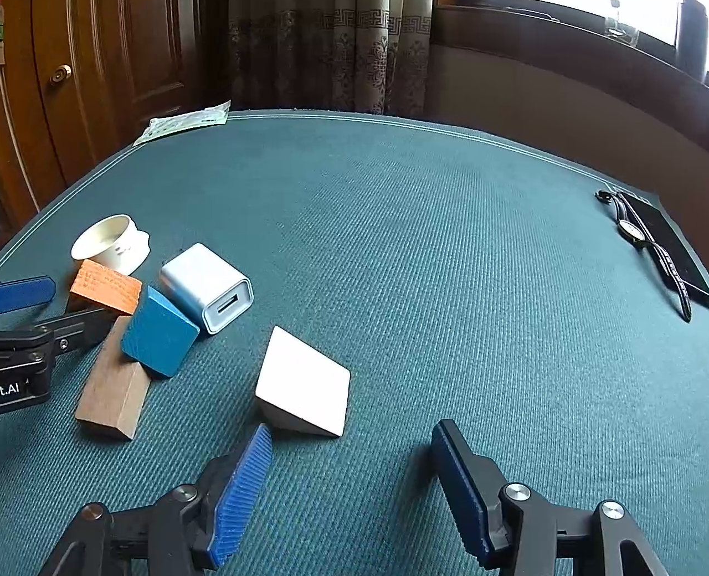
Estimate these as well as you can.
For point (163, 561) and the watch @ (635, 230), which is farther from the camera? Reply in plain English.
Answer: In this photo, of point (163, 561) and the watch @ (635, 230), the more distant one is the watch @ (635, 230).
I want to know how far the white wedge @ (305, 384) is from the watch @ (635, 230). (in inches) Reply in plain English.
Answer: The white wedge @ (305, 384) and the watch @ (635, 230) are 12.9 in apart.
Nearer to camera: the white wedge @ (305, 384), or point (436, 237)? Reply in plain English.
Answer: Of the white wedge @ (305, 384) and point (436, 237), the shallower in depth is the white wedge @ (305, 384).
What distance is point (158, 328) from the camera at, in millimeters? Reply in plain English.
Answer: Relative to the camera, point (158, 328) sits at a depth of 129 mm.
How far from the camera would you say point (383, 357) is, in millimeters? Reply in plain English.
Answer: The camera is separated from point (383, 357) by 147 mm.
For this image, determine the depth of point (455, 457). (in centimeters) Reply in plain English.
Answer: Measured from the camera, point (455, 457) is 8.8 cm away.
